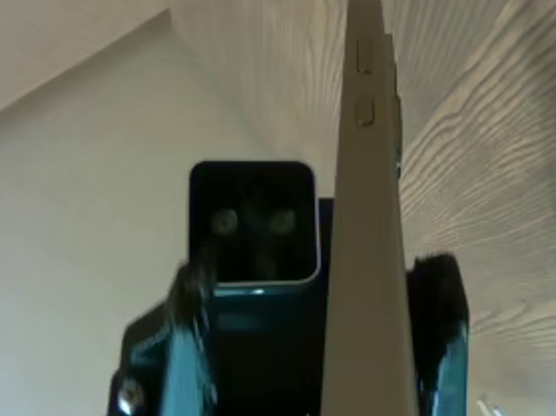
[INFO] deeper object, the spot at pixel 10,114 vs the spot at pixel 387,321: The spot at pixel 10,114.
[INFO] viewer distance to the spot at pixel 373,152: 11.0 centimetres.
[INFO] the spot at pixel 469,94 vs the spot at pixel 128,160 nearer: The spot at pixel 469,94.
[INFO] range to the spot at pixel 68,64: 87.8 centimetres.
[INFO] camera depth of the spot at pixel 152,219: 91.7 centimetres.
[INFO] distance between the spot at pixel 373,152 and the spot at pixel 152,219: 82.8 centimetres.
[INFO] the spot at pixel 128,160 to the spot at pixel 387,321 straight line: 88.4 centimetres.
